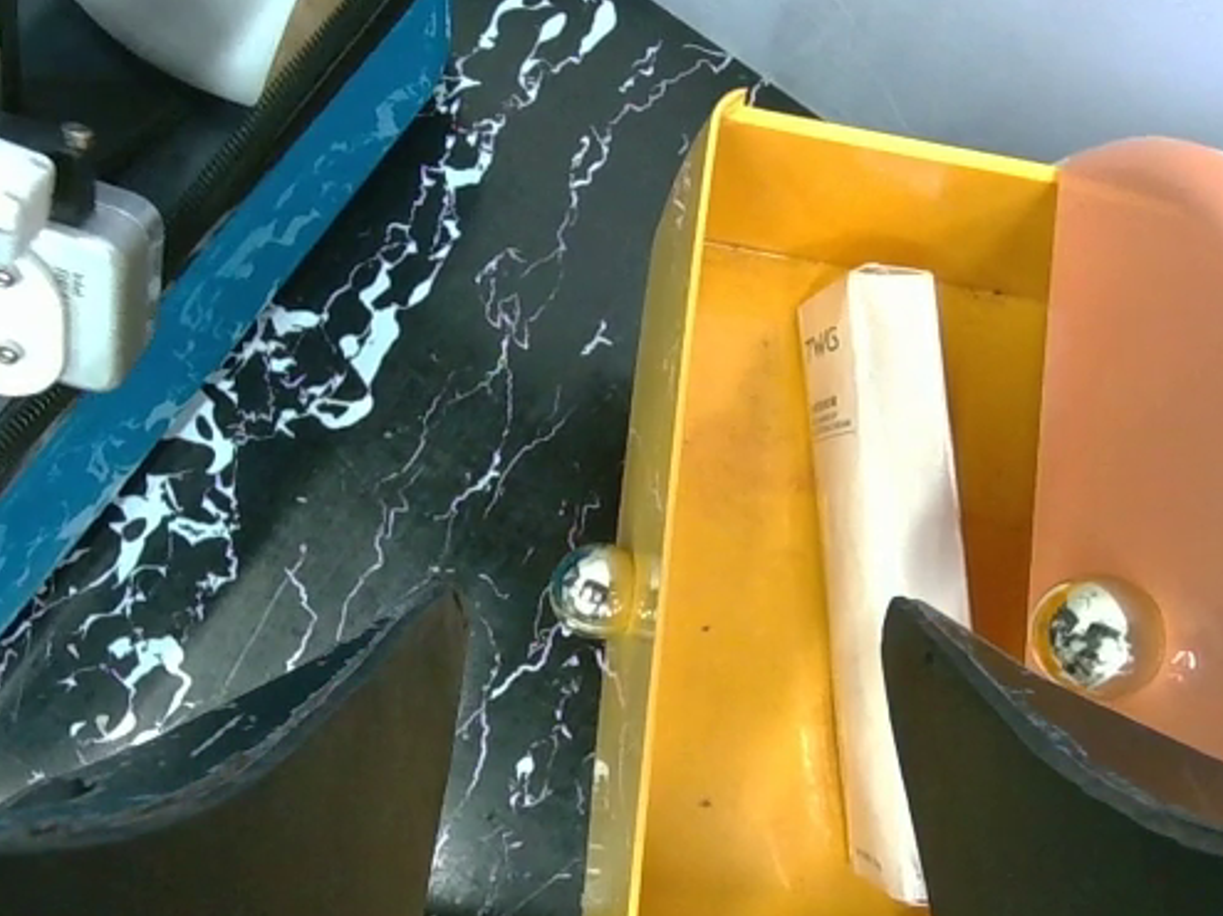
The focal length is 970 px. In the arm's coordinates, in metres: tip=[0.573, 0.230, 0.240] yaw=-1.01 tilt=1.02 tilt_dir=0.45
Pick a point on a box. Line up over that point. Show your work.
Box: pixel (721, 761)
Going straight down, the gripper lands at: (614, 628)
Offset right in the image ≈ 0.035 m
Offset up in the image ≈ -0.037 m
Image right, in the arm's axes = (cos(yaw), sin(yaw)) = (cos(-1.01), sin(-1.01)) = (0.532, -0.847)
Image up, in the arm's axes = (-sin(yaw), cos(yaw)) = (0.847, 0.532)
Move = offset right × image right + offset up × image up = 0.035 × (0.532, -0.847) + (-0.037) × (0.847, 0.532) = (-0.013, -0.049) m
Goal = tip + move = (0.573, 0.230) + (-0.013, -0.049) = (0.560, 0.181) m
Length of the move = √((-0.013)² + (-0.049)²) = 0.051 m
Already lined up (within 0.02 m)? 0.051 ≥ 0.02, so no
